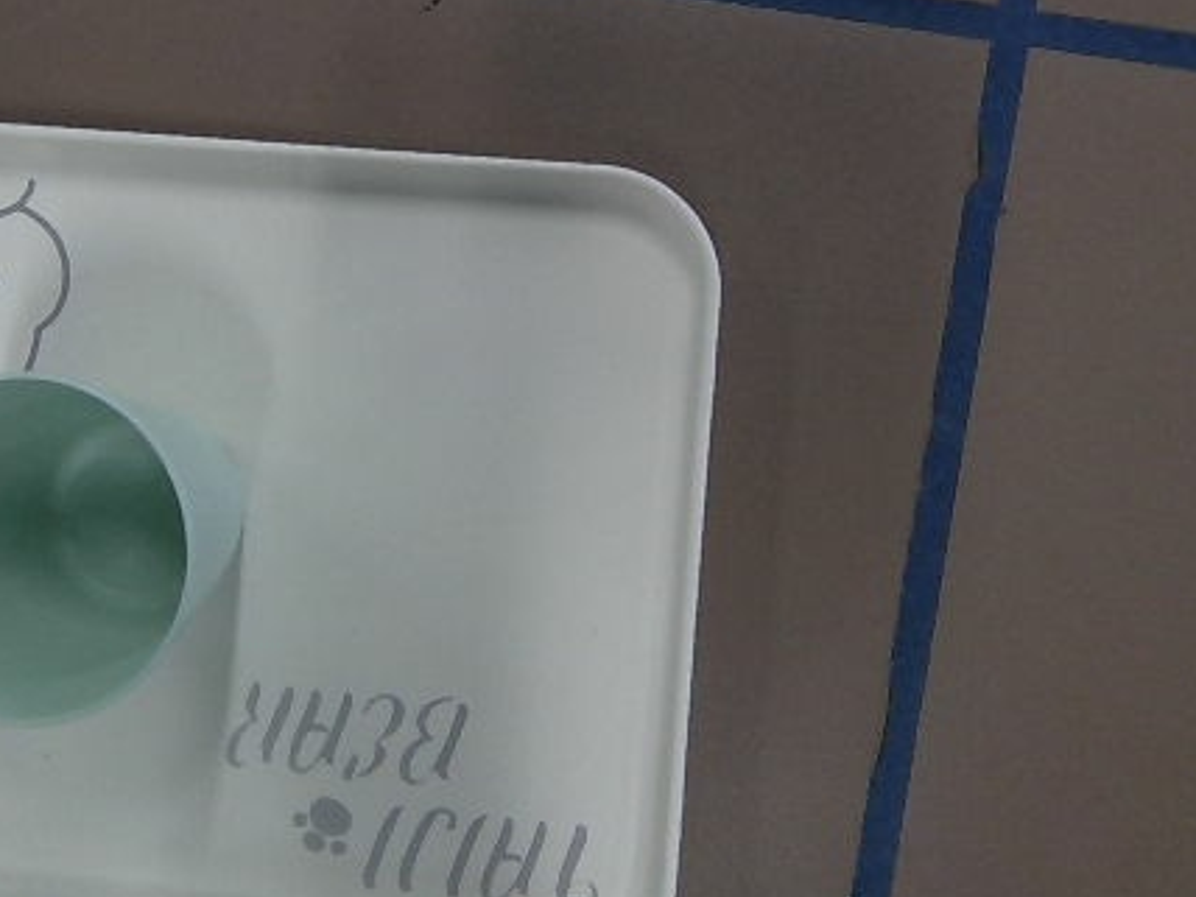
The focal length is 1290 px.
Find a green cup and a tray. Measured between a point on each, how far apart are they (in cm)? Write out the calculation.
Green cup: pixel (43, 543), depth ≈ 35.6 cm
Tray: pixel (493, 387), depth ≈ 35.6 cm
Offset across the image ≈ 13.1 cm
Depth offset = 35.6 − 35.6 = 0.0 cm
Total distance = √(offset across the image² + depth offset²) = √(13.1² + 0.0²) = 13.1 cm
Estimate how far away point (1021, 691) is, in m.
0.343
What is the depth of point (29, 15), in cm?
37.3
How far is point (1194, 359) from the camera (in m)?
0.344
